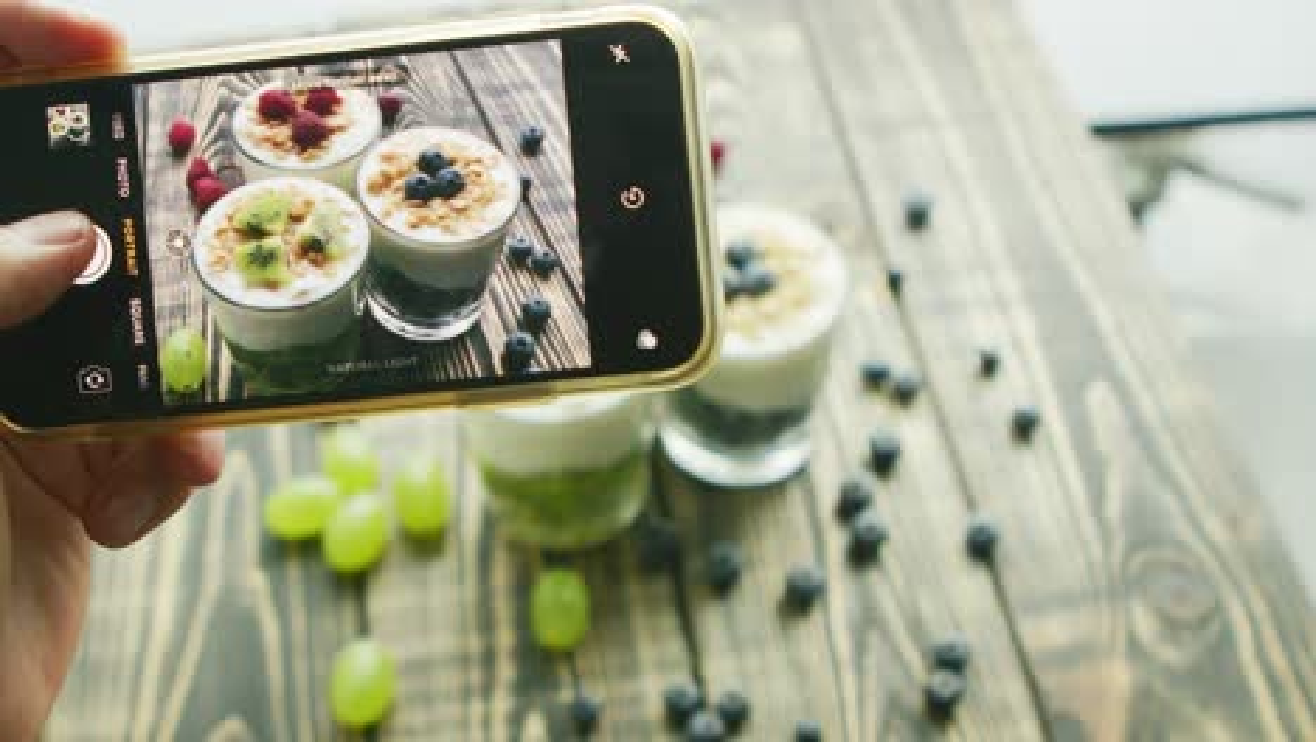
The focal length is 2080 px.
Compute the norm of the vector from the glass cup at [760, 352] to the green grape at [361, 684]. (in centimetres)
15.9 cm

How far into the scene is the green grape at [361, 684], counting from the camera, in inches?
24.9 in

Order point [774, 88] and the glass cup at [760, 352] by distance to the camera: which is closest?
the glass cup at [760, 352]

